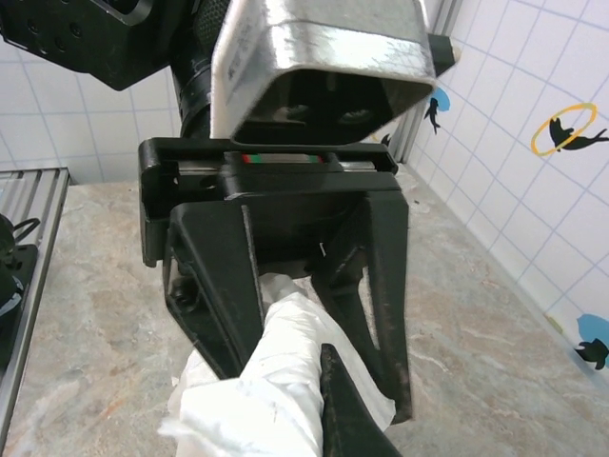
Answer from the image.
Input: Which of the two, the spot at (63, 385) or the twisted handle located at (286, 363), is further from the camera?
Output: spot at (63, 385)
Input: Nearer to camera: the spot at (256, 291), or the spot at (314, 228)?
Output: spot at (256, 291)
Input: Say which is more distant from the camera: the spot at (389, 21) or the spot at (493, 128).
Output: spot at (493, 128)
Input: Is the spot at (365, 54) nearer than 3 cm to the camera or not? (Y/N)
Output: N
Input: How far into the scene is the spot at (348, 397), counting from the camera? (Unit: centimeters) Round it.
Output: 7
